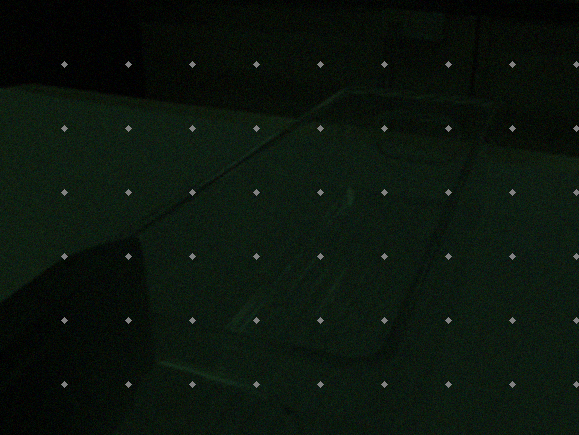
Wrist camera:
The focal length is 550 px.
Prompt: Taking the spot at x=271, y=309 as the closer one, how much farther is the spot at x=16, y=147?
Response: 0.22 metres.

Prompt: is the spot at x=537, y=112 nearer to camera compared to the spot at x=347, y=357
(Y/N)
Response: N.

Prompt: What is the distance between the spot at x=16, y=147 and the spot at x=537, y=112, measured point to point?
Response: 1.33 metres.

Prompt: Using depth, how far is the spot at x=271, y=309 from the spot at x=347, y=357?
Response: 0.15 metres.

